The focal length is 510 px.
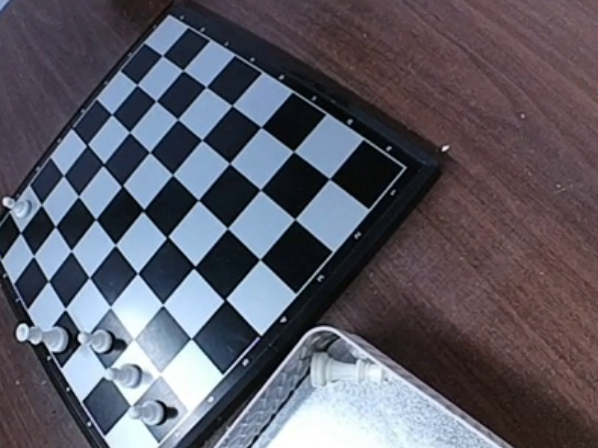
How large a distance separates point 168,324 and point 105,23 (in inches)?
12.82

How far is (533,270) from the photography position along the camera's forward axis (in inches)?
10.31

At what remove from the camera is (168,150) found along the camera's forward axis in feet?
1.16

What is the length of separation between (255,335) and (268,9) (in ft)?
0.83

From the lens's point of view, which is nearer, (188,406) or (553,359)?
(553,359)

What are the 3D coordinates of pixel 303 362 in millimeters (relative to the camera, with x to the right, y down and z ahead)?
(3, 74, 270)

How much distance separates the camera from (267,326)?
28.9 centimetres

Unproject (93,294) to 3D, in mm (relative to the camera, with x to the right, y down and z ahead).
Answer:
(-144, 50, 340)

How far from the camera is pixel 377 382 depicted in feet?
0.86

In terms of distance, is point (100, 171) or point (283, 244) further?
point (100, 171)

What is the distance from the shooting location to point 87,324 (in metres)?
0.33

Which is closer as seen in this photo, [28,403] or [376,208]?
[376,208]

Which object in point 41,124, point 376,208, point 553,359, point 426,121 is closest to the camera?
point 553,359

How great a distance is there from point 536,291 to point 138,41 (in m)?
0.36

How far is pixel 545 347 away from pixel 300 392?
13.8 centimetres

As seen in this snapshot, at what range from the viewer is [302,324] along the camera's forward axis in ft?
0.94

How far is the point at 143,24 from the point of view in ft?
1.44

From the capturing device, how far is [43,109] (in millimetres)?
456

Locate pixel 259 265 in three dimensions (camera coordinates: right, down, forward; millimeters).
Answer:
(-23, 25, 303)

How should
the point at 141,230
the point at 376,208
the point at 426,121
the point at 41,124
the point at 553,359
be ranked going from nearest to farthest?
the point at 553,359 < the point at 376,208 < the point at 426,121 < the point at 141,230 < the point at 41,124

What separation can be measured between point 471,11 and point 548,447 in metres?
0.28

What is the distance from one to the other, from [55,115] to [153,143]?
0.16 meters

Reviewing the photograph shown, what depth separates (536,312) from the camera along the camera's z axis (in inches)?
10.02
